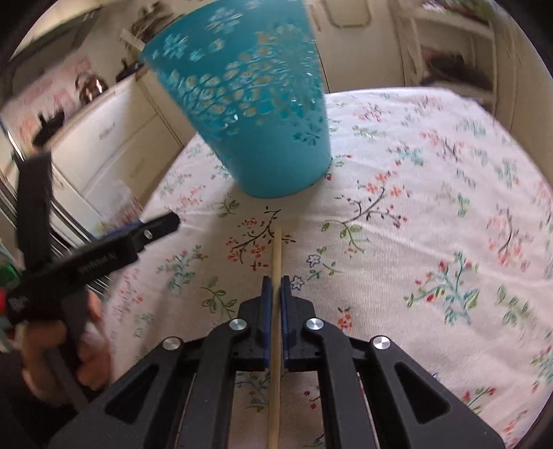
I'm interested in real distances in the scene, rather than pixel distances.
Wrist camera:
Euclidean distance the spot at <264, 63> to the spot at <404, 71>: 0.95 m
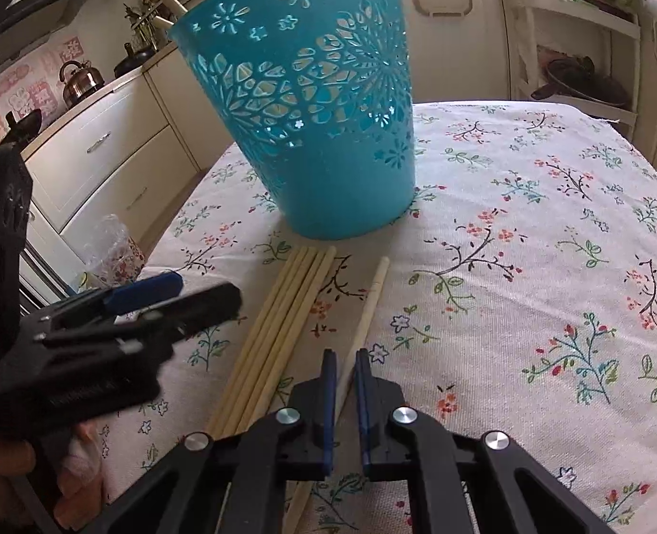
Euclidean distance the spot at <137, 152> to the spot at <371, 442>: 1.46 m
